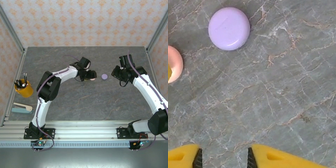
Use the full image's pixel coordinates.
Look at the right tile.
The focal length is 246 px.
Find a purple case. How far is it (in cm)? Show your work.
Position in the image: (229, 28)
Edge pixels: (213, 43), (244, 13)
Size in the image = √((244 − 213)² + (43 − 13)²) = 43 px
Actual size ≈ 4.8 cm
Distance from the camera = focal length × actual size ÷ size in the image = 246 × 4.8 ÷ 43 = 27.5 cm
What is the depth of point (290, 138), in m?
0.266
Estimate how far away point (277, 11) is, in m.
0.273
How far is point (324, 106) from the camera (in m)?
0.252
